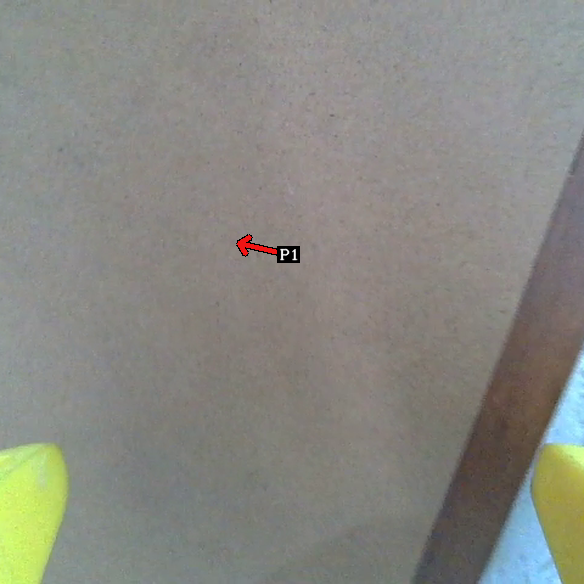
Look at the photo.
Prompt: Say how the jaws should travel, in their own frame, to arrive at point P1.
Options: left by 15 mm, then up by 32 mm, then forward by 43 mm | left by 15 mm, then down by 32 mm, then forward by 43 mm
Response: left by 15 mm, then up by 32 mm, then forward by 43 mm

